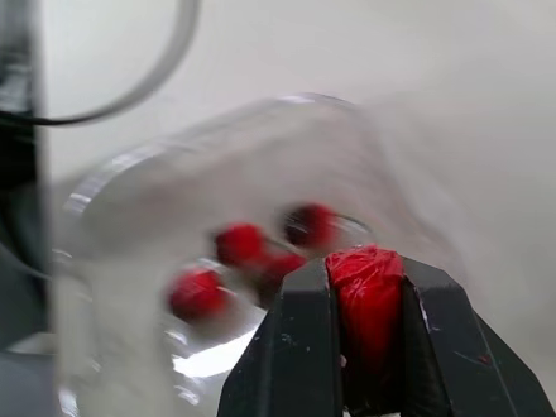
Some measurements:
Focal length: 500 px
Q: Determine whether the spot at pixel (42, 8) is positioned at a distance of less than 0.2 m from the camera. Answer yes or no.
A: No.
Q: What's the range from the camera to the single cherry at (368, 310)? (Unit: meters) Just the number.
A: 0.076
